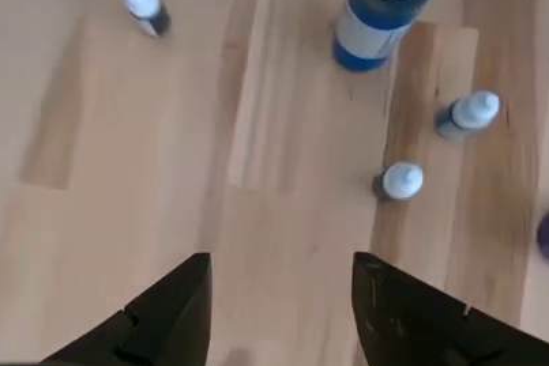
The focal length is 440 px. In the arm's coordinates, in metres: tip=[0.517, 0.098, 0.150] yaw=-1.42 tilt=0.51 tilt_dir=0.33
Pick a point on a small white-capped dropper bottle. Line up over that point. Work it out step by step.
Small white-capped dropper bottle: pixel (469, 116)
Going straight down, the gripper lands at: (287, 260)
Gap right in the image ≈ 0.091 m
Gap up in the image ≈ 0.071 m
Image right, in the arm's axes = (cos(yaw), sin(yaw)) = (cos(-1.42), sin(-1.42)) = (0.150, -0.989)
Image up, in the arm's axes = (-sin(yaw), cos(yaw)) = (0.989, 0.150)
Move = gap right · image right + gap up · image up = 0.091 · (0.150, -0.989) + 0.071 · (0.989, 0.150) = (0.084, -0.079) m
Goal = tip + move = (0.517, 0.098) + (0.084, -0.079) = (0.601, 0.019) m
Length of the move = √(0.084² + (-0.079)²) = 0.115 m
Lined up before moving (within 0.02 m)? 0.115 ≥ 0.02, so no
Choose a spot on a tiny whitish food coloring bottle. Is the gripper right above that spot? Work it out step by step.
Tiny whitish food coloring bottle: pixel (145, 4)
Going straight down, the gripper lands at: (287, 260)
Gap right in the image ≈ -0.073 m
Gap up in the image ≈ 0.134 m
Image right, in the arm's axes = (cos(yaw), sin(yaw)) = (cos(-1.42), sin(-1.42)) = (0.150, -0.989)
Image up, in the arm's axes = (-sin(yaw), cos(yaw)) = (0.989, 0.150)
Move = gap right · image right + gap up · image up = -0.073 · (0.150, -0.989) + 0.134 · (0.989, 0.150) = (0.122, 0.092) m
Goal = tip + move = (0.517, 0.098) + (0.122, 0.092) = (0.639, 0.190) m
Length of the move = √(0.122² + 0.092²) = 0.153 m
Lined up (within 0.02 m)? 0.153 ≥ 0.02, so no
